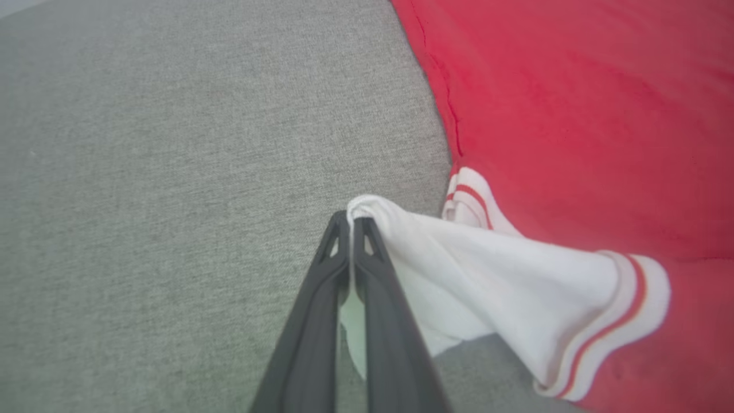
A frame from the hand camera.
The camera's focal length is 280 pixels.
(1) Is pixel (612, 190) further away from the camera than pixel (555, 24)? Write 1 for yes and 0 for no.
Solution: 0
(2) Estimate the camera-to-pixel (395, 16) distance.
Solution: 19.7 centimeters
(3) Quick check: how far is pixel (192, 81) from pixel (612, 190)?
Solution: 24.5 centimeters
